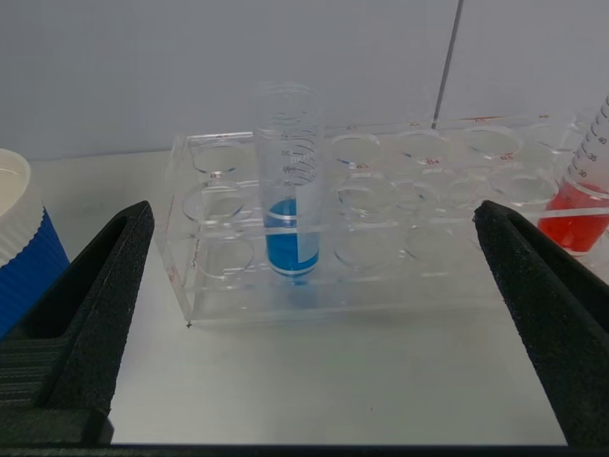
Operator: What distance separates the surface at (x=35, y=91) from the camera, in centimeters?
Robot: 31.7cm.
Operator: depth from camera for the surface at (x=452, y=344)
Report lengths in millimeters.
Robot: 236mm.
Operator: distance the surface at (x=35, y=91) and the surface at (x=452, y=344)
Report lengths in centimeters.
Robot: 35.9cm.
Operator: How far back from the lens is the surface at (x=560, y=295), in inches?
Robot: 3.4in.
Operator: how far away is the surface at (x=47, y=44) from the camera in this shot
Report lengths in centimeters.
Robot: 29.0cm.
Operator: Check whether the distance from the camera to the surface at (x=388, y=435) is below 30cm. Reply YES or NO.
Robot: YES.
